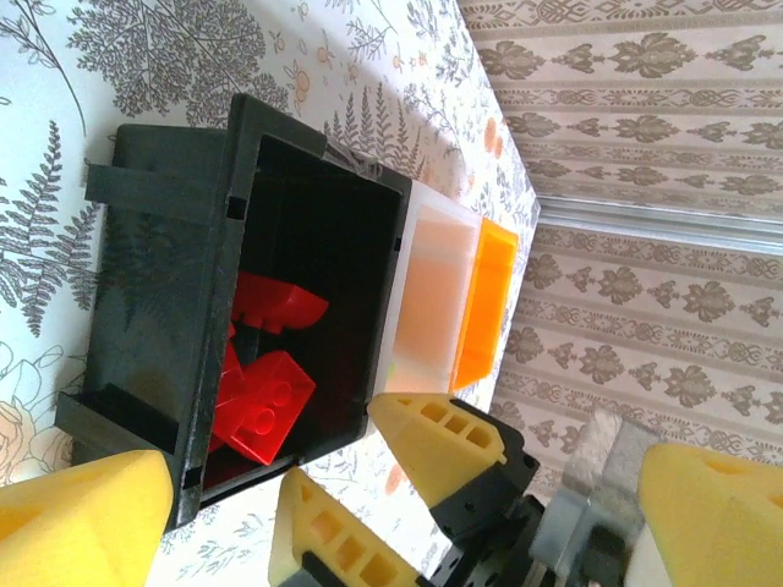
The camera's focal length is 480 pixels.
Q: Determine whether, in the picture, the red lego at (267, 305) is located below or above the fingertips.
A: above
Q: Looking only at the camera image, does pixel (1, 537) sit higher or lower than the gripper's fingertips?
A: lower
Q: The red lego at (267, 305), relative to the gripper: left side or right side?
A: left
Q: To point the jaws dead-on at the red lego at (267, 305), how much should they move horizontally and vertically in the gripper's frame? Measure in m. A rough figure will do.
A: 0.07 m left, 0.04 m down
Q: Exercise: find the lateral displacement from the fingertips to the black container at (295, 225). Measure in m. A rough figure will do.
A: 0.06 m left
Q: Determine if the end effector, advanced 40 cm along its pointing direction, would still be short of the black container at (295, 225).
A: no
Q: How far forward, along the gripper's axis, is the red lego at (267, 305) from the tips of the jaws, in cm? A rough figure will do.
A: 14 cm
